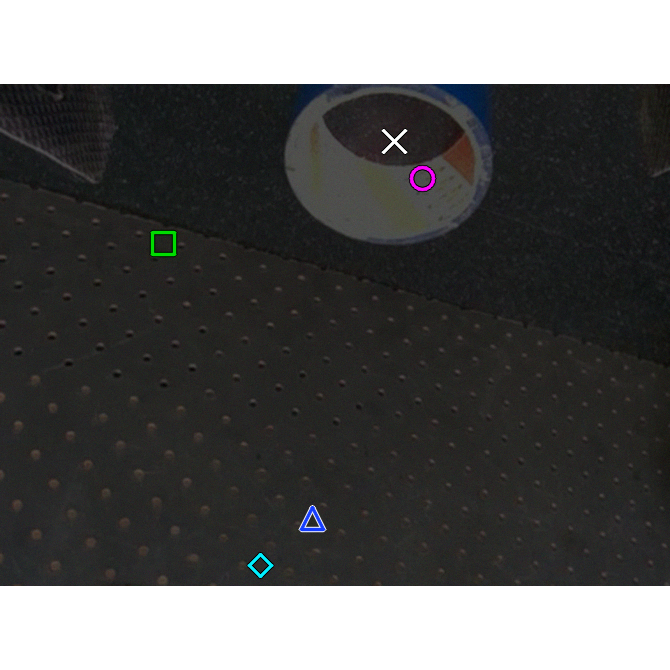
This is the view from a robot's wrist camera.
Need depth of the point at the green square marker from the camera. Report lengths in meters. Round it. 0.37 metres.
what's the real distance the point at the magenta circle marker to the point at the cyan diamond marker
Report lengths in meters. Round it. 0.23 metres.
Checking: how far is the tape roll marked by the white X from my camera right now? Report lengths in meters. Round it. 0.29 metres.
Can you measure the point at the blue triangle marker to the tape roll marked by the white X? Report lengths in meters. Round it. 0.21 metres.
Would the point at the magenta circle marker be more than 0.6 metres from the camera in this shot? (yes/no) No.
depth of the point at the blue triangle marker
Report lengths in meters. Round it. 0.33 metres.
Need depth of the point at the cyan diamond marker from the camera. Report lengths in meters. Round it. 0.32 metres.
